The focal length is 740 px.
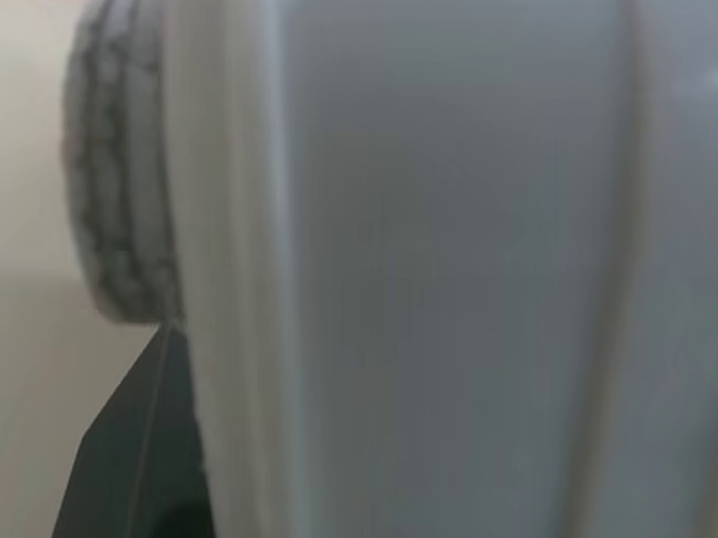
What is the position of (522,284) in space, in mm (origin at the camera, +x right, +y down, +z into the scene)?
(11, 1, 50)

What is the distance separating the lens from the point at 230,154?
46 mm

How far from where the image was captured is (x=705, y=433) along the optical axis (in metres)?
0.053

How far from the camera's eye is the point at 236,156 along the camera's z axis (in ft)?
0.149

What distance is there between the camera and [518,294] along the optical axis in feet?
0.163

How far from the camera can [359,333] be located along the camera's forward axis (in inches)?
1.94

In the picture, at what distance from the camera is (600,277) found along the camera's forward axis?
5.0 centimetres

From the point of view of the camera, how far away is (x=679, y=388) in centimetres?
5.2

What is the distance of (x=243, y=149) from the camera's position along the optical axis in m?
0.045

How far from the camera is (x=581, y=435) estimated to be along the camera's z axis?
53mm
